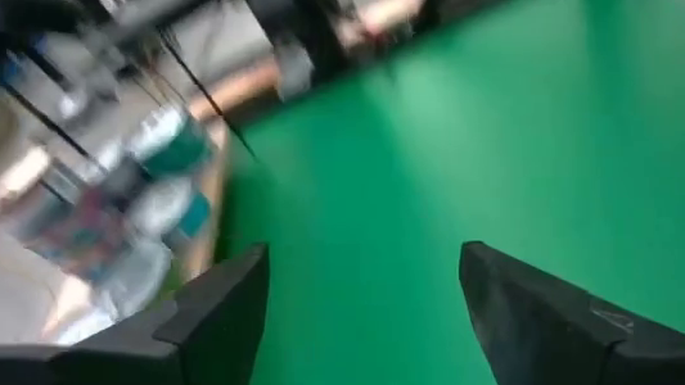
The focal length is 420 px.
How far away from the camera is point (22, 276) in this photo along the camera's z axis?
8.215 feet

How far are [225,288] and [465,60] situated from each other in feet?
1.536

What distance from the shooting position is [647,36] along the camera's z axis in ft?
1.257

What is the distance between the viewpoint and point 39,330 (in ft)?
6.745

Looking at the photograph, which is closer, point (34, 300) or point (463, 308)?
point (463, 308)

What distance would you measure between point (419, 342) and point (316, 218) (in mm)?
169

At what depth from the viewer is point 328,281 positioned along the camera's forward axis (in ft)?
1.170

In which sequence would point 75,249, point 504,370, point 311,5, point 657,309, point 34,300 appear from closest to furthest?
point 504,370
point 657,309
point 75,249
point 311,5
point 34,300

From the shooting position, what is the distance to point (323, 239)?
1.288 feet

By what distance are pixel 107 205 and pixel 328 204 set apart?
0.756 feet

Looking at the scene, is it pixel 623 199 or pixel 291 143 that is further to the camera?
pixel 291 143

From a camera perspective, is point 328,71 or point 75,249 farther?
point 328,71

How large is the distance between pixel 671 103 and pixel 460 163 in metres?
0.163

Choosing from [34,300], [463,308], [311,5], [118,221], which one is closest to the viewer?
[463,308]

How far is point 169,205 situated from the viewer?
0.402 metres

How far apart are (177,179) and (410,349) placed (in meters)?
0.292

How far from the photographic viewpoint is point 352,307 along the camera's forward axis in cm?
33.0

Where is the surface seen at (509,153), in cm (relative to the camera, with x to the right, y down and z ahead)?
(14.4, -3.4, 36.3)

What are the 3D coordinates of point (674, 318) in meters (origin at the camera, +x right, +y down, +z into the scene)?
(0.182, 0.070, 0.234)

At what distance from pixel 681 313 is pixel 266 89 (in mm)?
549

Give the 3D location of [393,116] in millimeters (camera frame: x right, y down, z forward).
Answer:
(58, -86, 470)

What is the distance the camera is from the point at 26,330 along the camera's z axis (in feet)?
6.888

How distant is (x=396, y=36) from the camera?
553mm
